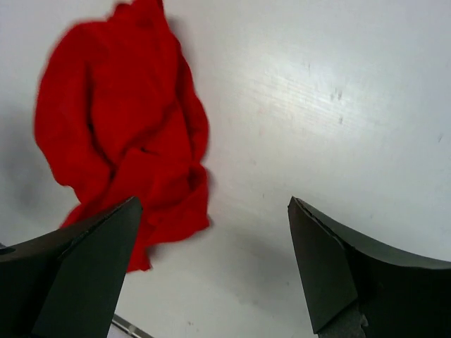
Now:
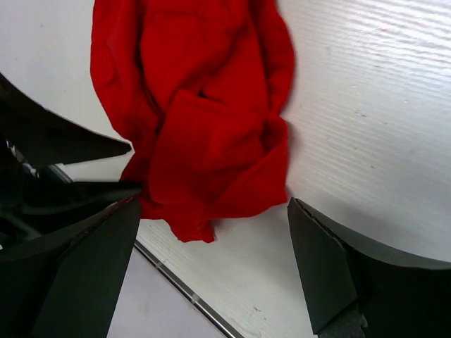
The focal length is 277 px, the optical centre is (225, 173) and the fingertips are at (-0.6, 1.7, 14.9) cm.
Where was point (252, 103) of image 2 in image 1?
[180, 155]
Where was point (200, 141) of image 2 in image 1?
[145, 183]
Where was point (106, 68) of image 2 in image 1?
[54, 128]
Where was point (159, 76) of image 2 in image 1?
[110, 137]
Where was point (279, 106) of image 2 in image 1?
[199, 157]
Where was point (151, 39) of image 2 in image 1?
[102, 109]
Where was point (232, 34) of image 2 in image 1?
[165, 108]
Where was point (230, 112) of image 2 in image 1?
[167, 162]
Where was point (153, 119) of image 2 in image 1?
[105, 170]
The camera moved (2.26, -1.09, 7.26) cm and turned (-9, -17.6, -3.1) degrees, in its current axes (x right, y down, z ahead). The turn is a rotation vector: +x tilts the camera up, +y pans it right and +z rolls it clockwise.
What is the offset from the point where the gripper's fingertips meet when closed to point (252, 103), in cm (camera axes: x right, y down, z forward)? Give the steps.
Match in image 1: (180, 155)
Lens distortion: small
With the camera's turn undone = (180, 155) rotated by (9, 17.6, 3.1) degrees = (268, 110)
Disparity in x = 268 - 252 = 16 px
Pixels from centre = 268 - 225 = 43 px
Depth = (focal length * move right - pixels from centre * move ahead) / disparity = (277 * 2.26 - 43 * 7.26) / 16 = (626.02 - 312.18) / 16 = 313.84 / 16 = 19.6 cm
Right of the camera = (x - centre x) * depth / focal length = (252 - 225) * 19.6 / 277 = 1.9 cm
Down from the camera = (y - centre y) * depth / focal length = (103 - 173) * 19.6 / 277 = -5.0 cm
From the fingertips = (right, down, depth) - fingertips = (1.9, -5.0, 19.6) - (-0.6, 1.7, 14.9) = (2.5, -6.7, 4.7) cm
Between the fingers? no
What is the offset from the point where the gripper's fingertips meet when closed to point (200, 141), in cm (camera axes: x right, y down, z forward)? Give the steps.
Match in image 1: (145, 183)
Lens distortion: small
With the camera's turn undone = (145, 183) rotated by (9, 17.6, 3.1) degrees = (233, 138)
Disparity in x = 233 - 200 = 33 px
Pixels from centre = 233 - 225 = 8 px
Depth = (focal length * move right - pixels from centre * move ahead) / disparity = (277 * 2.26 - 8 * 7.26) / 33 = (626.02 - 58.08) / 33 = 567.94 / 33 = 17.2 cm
Right of the camera = (x - centre x) * depth / focal length = (200 - 225) * 17.2 / 277 = -1.6 cm
Down from the camera = (y - centre y) * depth / focal length = (141 - 173) * 17.2 / 277 = -2.0 cm
From the fingertips = (right, down, depth) - fingertips = (-1.6, -2.0, 17.2) - (-0.6, 1.7, 14.9) = (-1.0, -3.7, 2.3) cm
Between the fingers? no
